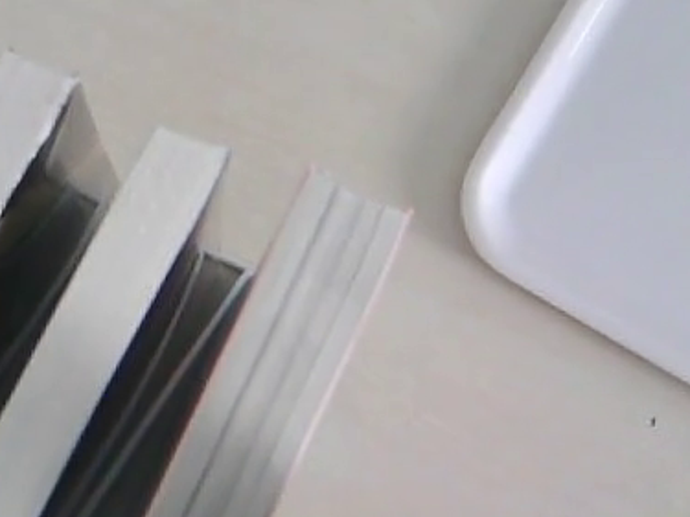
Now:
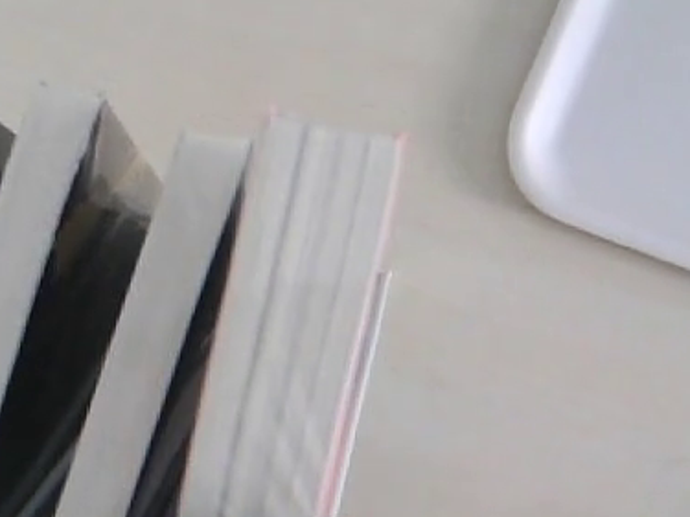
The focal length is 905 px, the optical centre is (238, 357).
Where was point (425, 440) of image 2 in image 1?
[335, 476]
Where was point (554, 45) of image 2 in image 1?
[522, 96]
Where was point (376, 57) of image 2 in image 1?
[343, 75]
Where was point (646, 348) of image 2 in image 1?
[565, 415]
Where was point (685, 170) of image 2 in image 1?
[628, 243]
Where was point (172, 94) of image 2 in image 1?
[125, 74]
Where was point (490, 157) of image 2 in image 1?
[442, 198]
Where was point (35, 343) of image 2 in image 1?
out of view
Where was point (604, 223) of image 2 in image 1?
[544, 284]
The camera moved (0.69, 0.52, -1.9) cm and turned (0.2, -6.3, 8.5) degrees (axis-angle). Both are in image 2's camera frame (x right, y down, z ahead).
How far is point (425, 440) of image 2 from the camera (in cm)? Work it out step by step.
Match in image 1: (335, 476)
Lens distortion: small
Without the rotation = (335, 476) rotated by (-0.2, 6.3, -8.5) degrees = (454, 458)
Shift in x = 454 - 425 = 29 px
Pixels from centre = 454 - 238 = 216 px
Depth = (focal length × move right - pixels from centre × move ahead) / shift = (905 × 0.69 - 216 × (-1.9)) / 29 = (624.45 - (-410.4)) / 29 = 1034.85 / 29 = 35.7 cm
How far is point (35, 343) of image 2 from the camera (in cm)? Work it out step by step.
Match in image 1: out of view, so can't triangulate
Depth ≈ 16.1 cm
